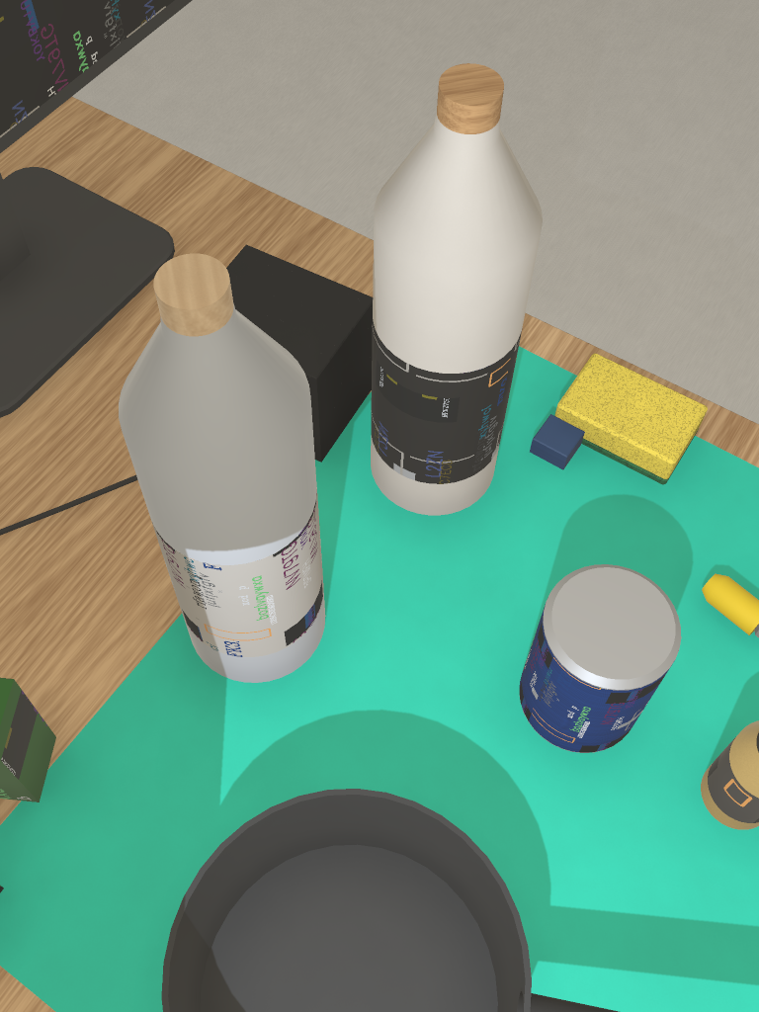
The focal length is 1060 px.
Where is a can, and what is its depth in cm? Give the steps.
Location: (598, 656)
Edge pixels: (539, 622), (653, 694)
Apparent size = sqrt((653 - 539)^2 + (694 - 622)^2) = 135 px
True size ≈ 7.2 cm
Depth = focal length * true size / apparent size = 1060 * 7.2 / 135 = 56.5 cm
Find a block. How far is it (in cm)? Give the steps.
Location: (556, 442)
Edge pixels: (546, 460), (567, 422)
Apparent size = sqrt((567 - 546)^2 + (460 - 422)^2) = 43 px
True size ≈ 3.0 cm
Depth = focal length * true size / apparent size = 1060 * 3.0 / 43 = 74.0 cm
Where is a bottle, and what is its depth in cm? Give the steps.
Location: (228, 475)
Edge pixels: (144, 495), (313, 439)
Apparent size = sqrt((313 - 144)^2 + (495 - 439)^2) = 178 px
True size ≈ 8.4 cm
Depth = focal length * true size / apparent size = 1060 * 8.4 / 178 = 50.0 cm
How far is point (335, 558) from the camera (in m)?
0.709
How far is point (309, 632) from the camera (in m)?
0.643
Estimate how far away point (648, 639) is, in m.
0.561
